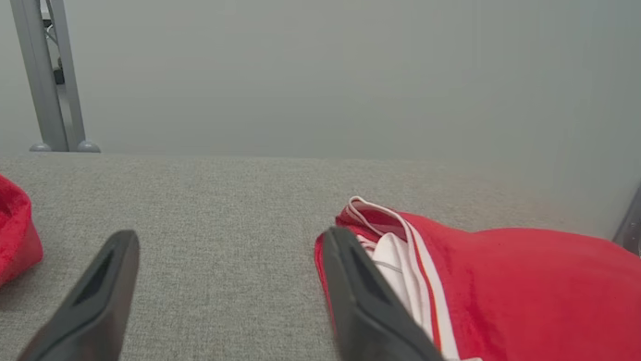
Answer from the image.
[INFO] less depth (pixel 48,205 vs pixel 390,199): pixel 48,205
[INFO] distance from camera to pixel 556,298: 25.7 cm
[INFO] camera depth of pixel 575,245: 32.2 cm
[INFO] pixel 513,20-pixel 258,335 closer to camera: pixel 258,335
